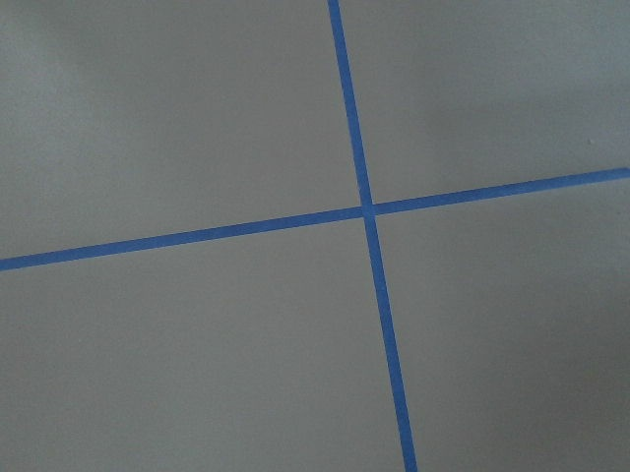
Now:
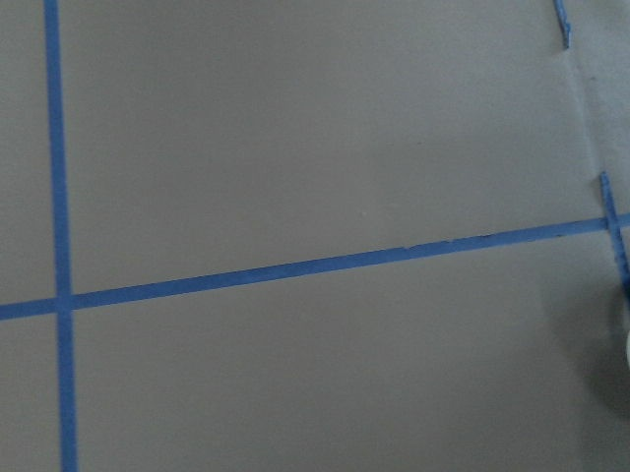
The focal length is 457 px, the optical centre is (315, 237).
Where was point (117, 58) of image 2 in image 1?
[414, 30]
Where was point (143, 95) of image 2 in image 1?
[437, 58]
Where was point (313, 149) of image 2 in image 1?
[573, 88]
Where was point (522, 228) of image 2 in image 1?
out of view
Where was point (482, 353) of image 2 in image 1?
out of view
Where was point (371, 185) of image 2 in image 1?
[623, 113]
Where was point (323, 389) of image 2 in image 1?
[599, 273]
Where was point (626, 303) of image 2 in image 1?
out of view
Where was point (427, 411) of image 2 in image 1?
out of view
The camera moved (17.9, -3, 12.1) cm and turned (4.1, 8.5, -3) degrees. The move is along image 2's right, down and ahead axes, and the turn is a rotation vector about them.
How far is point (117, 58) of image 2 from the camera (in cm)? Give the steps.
In image 1: (414, 30)
Lens distortion: small
Corrected for the turn = (414, 30) rotated by (-4.1, -8.5, 3) degrees = (352, 76)
Parallax in x = 352 - 117 = 235 px
Pixels from centre = 352 - 315 = 37 px
Depth = (focal length · move right - pixels from centre · move ahead) / parallax = (457 · 17.9 - 37 · 12.1) / 235 = (8180.3 - 447.7) / 235 = 7732.6 / 235 = 32.9 cm
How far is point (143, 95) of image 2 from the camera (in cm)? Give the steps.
In image 1: (437, 58)
Lens distortion: small
Corrected for the turn = (437, 58) rotated by (-4.1, -8.5, 3) degrees = (372, 104)
Parallax in x = 372 - 143 = 229 px
Pixels from centre = 372 - 315 = 57 px
Depth = (focal length · move right - pixels from centre · move ahead) / parallax = (457 · 17.9 - 57 · 12.1) / 229 = (8180.3 - 689.7) / 229 = 7490.6 / 229 = 32.7 cm
